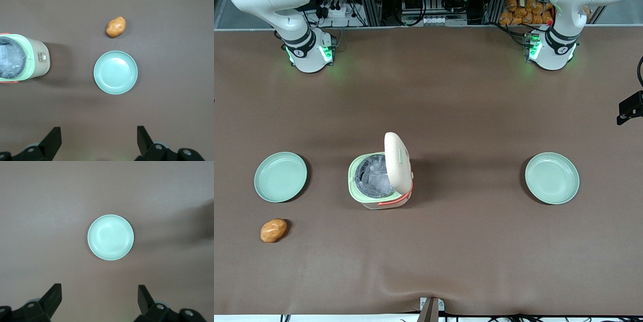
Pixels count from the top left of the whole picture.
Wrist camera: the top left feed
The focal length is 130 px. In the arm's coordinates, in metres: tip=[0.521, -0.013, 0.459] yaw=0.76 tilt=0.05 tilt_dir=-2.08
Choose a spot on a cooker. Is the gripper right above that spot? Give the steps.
Cooker: at (37, 65)
Spot straight below the gripper: (111, 78)
Gap right in the picture ≈ -0.274 m
Gap up in the picture ≈ 0.067 m
Picture right, in the arm's axes = (cos(yaw), sin(yaw)) = (cos(0.76), sin(0.76)) = (0.725, 0.689)
Picture up, in the arm's axes = (-sin(yaw), cos(yaw)) = (-0.689, 0.725)
Move = gap right * picture right + gap up * picture up = -0.274 * (0.725, 0.689) + 0.067 * (-0.689, 0.725) = (-0.245, -0.140) m
Target = tip + move = (0.521, -0.013) + (-0.245, -0.140) = (0.276, -0.153) m
Distance to move = sqrt((-0.245)^2 + (-0.140)^2) = 0.282 m
Lined up (within 0.02 m)? 0.282 >= 0.02, so no
